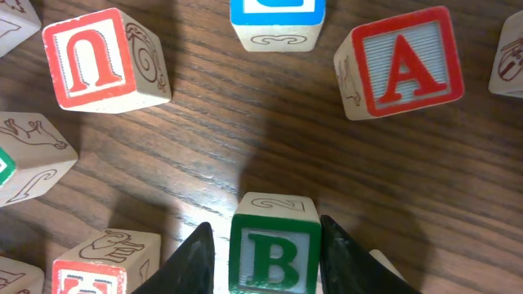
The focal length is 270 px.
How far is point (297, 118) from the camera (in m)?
0.11
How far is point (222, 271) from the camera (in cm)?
12.2
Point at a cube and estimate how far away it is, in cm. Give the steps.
Location: (104, 52)
Edge pixels: (51, 75), (161, 50)
Apparent span = sqrt((161 - 51)^2 + (75 - 50)^2) = 113 px
Real span: about 4.1 cm
Depth = focal length * real span / apparent span = 270 * 4.1 / 113 = 9.8 cm
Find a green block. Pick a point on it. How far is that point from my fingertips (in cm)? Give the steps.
Where the fingertips would meet: at (258, 243), depth: about 9.5 cm
Green block: at (276, 227), depth: about 8.7 cm
Ahead = object depth - fingertip depth = 8.7 - 9.5 = -0.8 cm
Right of the fingertips: about 0.6 cm
Down from the fingertips: about -0.8 cm
Distance = sqrt(ahead^2 + right^2 + down^2) = sqrt((-0.8)^2 + 0.6^2 + (-0.8)^2) = 1.3 cm
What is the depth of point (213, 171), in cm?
12.0
